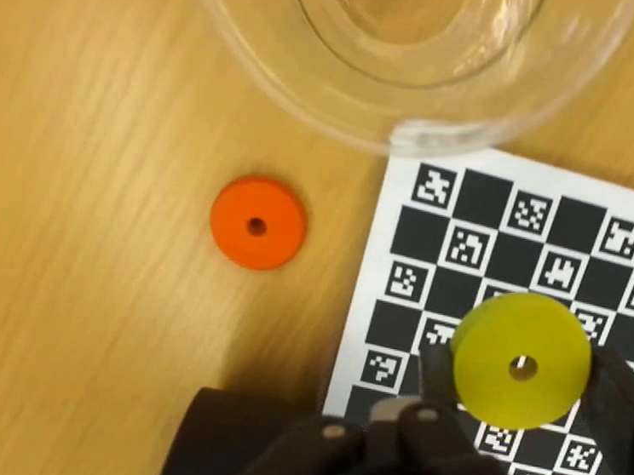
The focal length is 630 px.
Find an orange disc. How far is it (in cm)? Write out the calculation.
Location: (257, 214)
Opposite edges: (219, 194), (296, 251)
Size in the image = √((296 - 219)² + (251 - 194)²) = 96 px
Actual size ≈ 3.6 cm
Depth = focal length × actual size / size in the image = 630 × 3.6 / 96 = 23.6 cm
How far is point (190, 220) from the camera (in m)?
0.253
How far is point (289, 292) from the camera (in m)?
0.266
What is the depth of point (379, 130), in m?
0.240
